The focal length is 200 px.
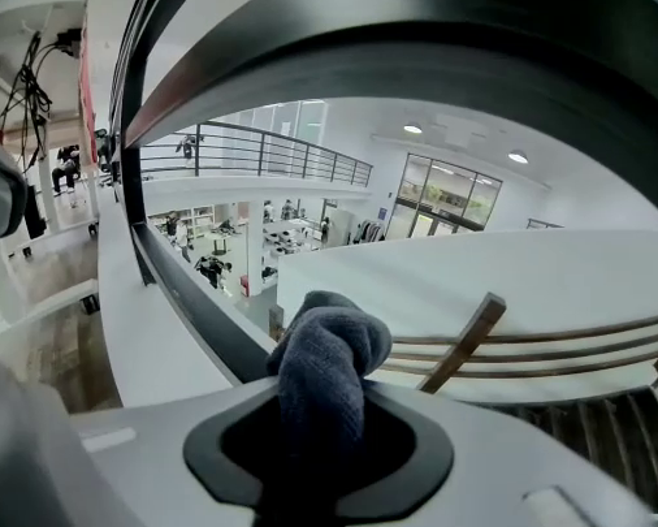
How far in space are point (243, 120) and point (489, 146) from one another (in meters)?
7.885

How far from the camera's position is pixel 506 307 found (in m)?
1.017

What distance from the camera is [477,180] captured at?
5464 millimetres

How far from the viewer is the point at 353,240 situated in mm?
8317

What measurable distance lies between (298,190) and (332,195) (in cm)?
144.0

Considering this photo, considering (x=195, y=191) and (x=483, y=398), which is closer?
(x=483, y=398)

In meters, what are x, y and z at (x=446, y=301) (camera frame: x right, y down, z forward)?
(0.898, 0.276, 1.346)

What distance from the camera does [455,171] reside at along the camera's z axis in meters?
5.773

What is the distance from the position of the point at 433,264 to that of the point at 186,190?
3.113m

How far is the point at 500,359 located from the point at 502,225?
6450 millimetres

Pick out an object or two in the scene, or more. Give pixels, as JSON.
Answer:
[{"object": "cloth", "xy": [325, 345]}]

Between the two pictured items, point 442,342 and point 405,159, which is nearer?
point 442,342

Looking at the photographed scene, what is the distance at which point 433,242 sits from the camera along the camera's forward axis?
1335 mm

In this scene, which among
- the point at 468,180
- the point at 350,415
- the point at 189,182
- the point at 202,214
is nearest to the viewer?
the point at 350,415

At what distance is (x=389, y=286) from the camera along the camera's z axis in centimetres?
160.7

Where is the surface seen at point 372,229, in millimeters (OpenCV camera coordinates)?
(1676, -1314, 7447)

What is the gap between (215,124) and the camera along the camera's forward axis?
239.4 centimetres

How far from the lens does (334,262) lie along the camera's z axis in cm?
187.9
